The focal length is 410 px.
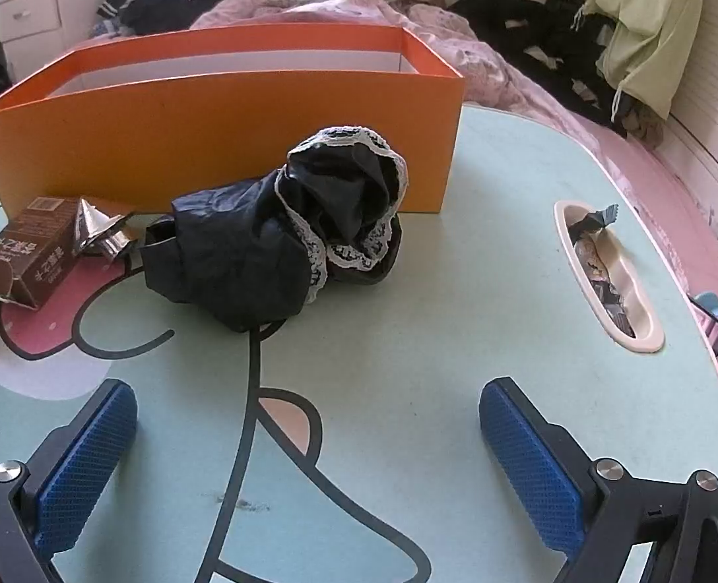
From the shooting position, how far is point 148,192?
0.546 ft

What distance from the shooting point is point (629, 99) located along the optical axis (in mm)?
790

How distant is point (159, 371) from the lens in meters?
0.120

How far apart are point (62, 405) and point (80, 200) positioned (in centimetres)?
8.9

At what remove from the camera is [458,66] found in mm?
601

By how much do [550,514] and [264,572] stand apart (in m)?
0.068

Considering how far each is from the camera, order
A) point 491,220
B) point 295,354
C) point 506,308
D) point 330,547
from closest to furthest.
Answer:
point 330,547, point 295,354, point 506,308, point 491,220

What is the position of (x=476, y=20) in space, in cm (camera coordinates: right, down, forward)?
(38.8, -80.8, 100.8)

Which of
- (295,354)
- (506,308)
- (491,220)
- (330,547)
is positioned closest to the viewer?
(330,547)

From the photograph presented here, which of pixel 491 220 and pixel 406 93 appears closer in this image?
pixel 406 93

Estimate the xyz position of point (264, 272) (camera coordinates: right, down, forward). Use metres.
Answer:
(-0.028, -0.006, 0.120)

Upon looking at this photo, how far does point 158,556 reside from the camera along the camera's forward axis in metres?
0.080

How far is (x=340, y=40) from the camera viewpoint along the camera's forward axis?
232mm

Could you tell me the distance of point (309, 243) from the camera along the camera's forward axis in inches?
4.85

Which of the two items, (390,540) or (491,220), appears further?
(491,220)

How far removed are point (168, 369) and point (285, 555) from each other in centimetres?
7.0

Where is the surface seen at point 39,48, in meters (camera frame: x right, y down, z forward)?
(-1.106, -0.858, 0.910)

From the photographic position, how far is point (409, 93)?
0.144m

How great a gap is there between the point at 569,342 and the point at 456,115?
0.330ft

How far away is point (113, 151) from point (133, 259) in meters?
0.050

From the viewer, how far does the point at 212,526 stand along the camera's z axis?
0.293 ft

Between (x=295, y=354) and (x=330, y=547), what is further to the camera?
(x=295, y=354)

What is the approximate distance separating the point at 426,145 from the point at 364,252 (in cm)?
6.1
